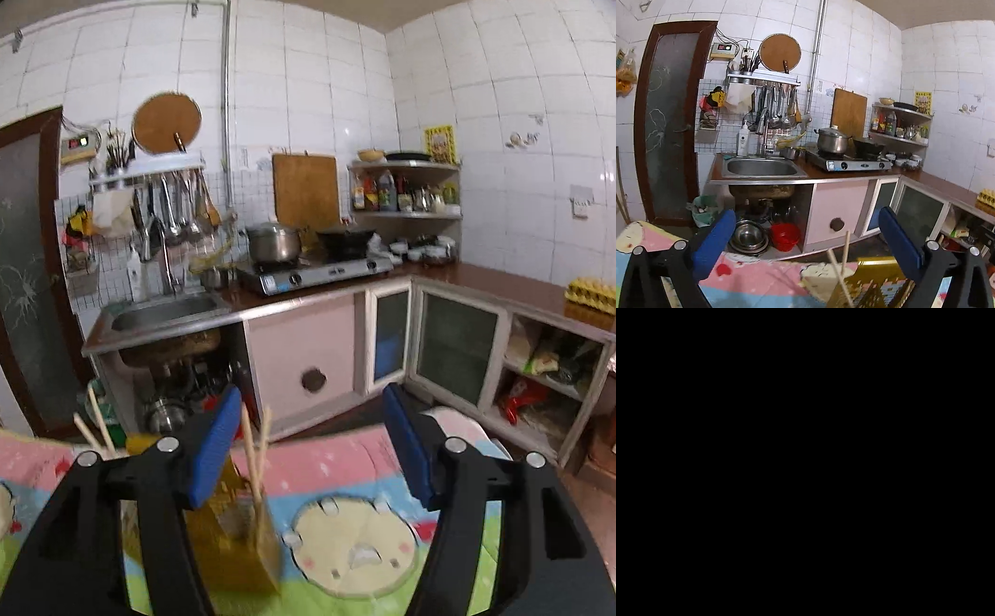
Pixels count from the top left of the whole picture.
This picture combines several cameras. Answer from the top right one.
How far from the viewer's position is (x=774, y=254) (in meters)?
1.115

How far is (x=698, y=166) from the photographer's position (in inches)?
49.89

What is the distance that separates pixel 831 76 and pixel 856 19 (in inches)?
34.93

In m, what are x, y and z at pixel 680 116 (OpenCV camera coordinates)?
(-1.006, -0.312, 1.131)

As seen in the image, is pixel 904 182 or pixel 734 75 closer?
pixel 734 75

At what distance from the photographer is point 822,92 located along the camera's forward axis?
1.576 m

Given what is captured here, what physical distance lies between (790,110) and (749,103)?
35.6 cm

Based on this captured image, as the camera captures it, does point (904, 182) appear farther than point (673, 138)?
Yes

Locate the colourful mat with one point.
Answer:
(755,285)

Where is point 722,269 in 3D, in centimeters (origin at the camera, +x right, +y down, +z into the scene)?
(-19.2, 26.1, 30.2)

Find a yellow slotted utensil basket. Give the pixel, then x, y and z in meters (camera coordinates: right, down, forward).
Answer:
(865, 294), at (0.105, 0.241, 0.216)

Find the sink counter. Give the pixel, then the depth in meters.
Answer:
(761, 169), 1.099 meters

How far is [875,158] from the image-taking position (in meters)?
1.483

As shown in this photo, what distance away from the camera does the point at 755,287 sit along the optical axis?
0.908 feet

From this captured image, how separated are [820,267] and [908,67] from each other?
250.9 cm

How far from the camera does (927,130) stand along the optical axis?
1660 mm

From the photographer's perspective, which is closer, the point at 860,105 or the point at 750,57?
the point at 750,57

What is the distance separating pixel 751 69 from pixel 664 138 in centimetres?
92.4

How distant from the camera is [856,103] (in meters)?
1.738

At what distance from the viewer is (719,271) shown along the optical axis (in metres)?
0.294
